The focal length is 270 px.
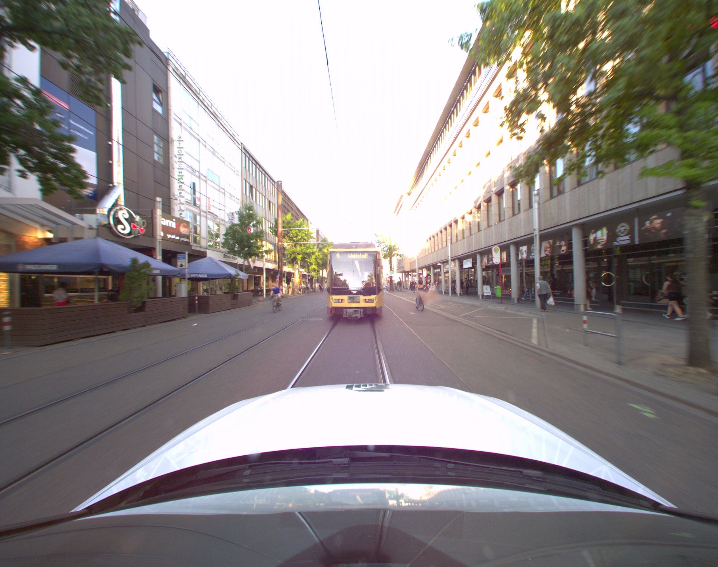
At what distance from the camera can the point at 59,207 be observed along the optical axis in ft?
39.8

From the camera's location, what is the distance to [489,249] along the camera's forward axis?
20887mm

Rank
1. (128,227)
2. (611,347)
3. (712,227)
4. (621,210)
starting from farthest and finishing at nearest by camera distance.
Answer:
(128,227) → (621,210) → (712,227) → (611,347)

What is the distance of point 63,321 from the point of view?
293 inches

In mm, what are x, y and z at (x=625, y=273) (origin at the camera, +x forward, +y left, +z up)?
(13016, -12693, 376)

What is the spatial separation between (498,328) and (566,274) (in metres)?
11.3

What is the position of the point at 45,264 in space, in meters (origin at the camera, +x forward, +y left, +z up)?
(8.68, 10.28, 0.56)

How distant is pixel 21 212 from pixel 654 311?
25220mm

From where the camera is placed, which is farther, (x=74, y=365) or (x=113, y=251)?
(x=113, y=251)

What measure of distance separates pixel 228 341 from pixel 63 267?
20.8ft

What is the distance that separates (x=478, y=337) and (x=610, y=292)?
497 inches

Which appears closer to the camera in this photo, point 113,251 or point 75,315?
point 75,315

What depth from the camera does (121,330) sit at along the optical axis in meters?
9.30

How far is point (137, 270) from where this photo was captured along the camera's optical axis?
9802 mm

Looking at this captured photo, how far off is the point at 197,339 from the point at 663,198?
14786 millimetres

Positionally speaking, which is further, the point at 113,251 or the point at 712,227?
the point at 113,251

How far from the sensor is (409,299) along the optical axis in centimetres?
2600

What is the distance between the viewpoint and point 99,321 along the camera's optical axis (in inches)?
334

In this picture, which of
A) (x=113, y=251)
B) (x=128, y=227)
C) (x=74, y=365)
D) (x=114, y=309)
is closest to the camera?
(x=74, y=365)

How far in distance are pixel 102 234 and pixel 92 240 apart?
611 millimetres

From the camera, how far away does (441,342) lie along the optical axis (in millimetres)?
6941

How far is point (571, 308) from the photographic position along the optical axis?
13.4m

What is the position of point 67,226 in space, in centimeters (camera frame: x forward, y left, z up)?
(1109, 1223, 224)
